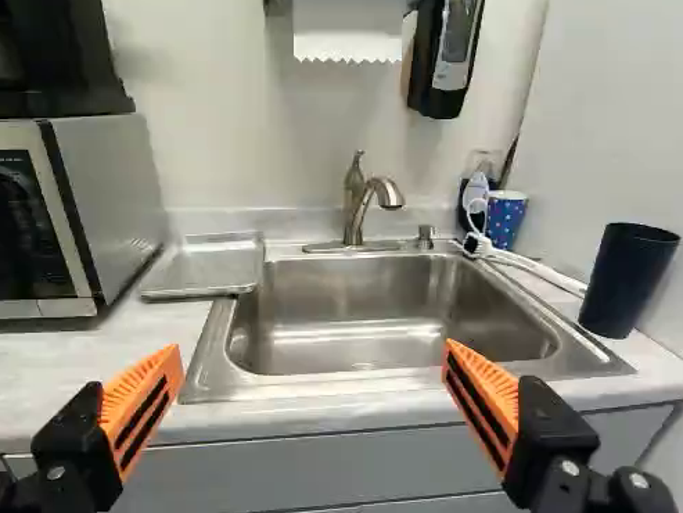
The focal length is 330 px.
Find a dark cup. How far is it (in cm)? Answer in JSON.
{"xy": [629, 277], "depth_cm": 47.8}
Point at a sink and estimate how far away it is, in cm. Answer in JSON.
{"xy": [378, 322], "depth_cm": 87.5}
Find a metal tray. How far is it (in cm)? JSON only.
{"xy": [205, 269], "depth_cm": 73.0}
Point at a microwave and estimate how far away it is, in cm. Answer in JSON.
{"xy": [123, 198], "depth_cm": 62.9}
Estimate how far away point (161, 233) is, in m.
0.835
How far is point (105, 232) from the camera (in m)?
0.557
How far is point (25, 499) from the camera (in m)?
0.101
